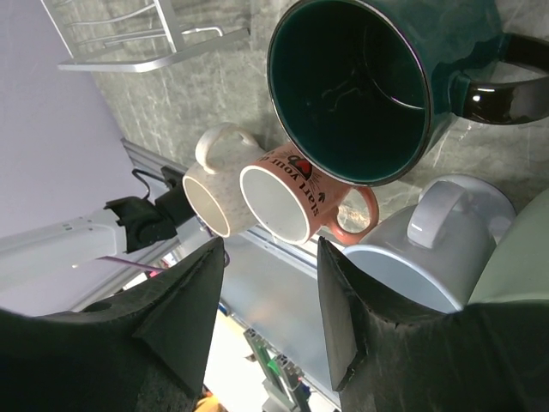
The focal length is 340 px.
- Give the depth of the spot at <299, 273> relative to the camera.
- 49.1 cm
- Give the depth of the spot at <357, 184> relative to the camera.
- 16.9 cm
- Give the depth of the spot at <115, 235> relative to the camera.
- 48.4 cm
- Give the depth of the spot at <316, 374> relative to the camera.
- 71.9 cm
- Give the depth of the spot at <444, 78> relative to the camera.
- 12.4 cm
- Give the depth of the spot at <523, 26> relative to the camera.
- 15.7 cm
